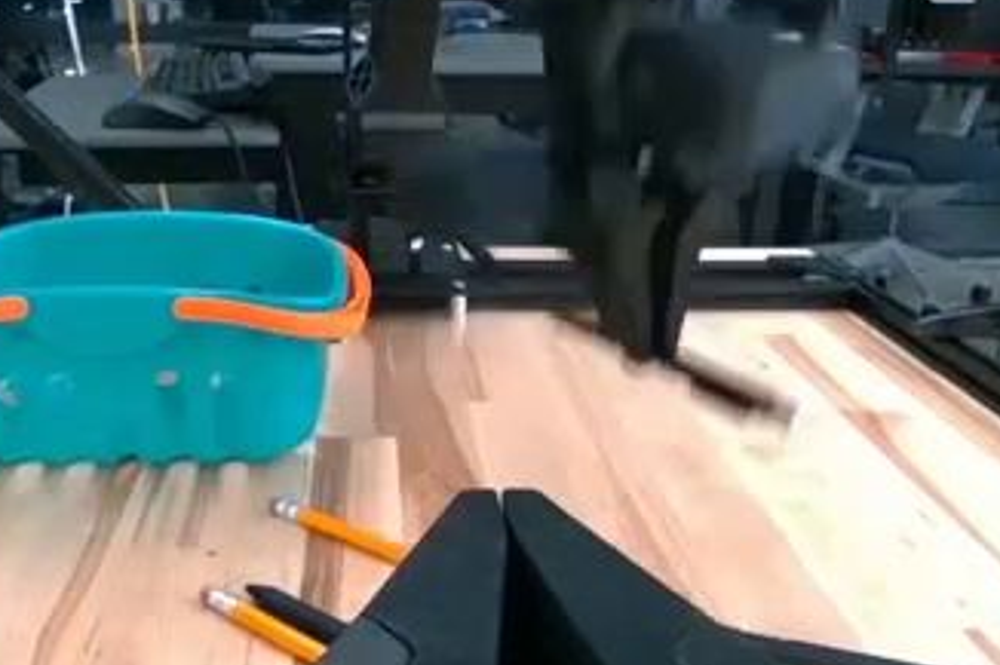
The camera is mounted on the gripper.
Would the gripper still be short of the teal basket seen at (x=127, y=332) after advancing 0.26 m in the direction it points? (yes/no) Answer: Yes
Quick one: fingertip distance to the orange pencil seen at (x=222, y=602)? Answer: 0.318 m
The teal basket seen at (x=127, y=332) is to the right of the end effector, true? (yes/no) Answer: No
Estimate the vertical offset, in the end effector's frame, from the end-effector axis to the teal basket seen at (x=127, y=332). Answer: 0.094 m down
